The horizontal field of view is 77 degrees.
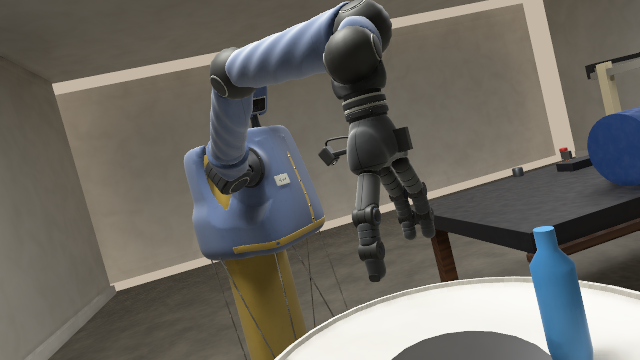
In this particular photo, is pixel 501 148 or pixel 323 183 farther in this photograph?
pixel 501 148

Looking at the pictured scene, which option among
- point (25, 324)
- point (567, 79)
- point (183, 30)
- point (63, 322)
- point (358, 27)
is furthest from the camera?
point (567, 79)

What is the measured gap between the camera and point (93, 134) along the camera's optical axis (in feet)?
22.30

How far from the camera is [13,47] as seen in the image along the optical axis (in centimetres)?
448.8

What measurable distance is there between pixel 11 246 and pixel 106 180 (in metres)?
3.13

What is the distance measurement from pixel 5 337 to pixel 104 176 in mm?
3819

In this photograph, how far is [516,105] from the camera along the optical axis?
8.45 m

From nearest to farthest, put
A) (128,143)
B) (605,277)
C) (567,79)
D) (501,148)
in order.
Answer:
(605,277)
(128,143)
(567,79)
(501,148)

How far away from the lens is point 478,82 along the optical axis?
27.122ft

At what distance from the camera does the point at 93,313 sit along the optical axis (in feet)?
16.60

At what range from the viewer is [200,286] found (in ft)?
16.84

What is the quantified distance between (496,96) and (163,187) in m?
6.80

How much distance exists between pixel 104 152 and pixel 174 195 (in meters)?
1.35

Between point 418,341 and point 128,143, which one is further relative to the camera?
point 128,143

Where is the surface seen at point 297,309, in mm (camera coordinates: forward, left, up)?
(1846, 103, -594)

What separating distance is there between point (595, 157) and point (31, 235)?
4987 millimetres

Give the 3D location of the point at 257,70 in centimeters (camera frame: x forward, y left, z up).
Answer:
(78.7, 12.2, 21.4)

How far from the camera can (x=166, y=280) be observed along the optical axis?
6.02 m

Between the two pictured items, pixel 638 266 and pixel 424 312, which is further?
pixel 638 266

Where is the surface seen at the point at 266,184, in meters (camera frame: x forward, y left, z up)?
(1.512, 0.201, -0.017)

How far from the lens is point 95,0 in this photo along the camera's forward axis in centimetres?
393.8

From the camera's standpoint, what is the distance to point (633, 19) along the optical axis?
6080 mm

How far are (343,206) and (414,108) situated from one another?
7.918 feet
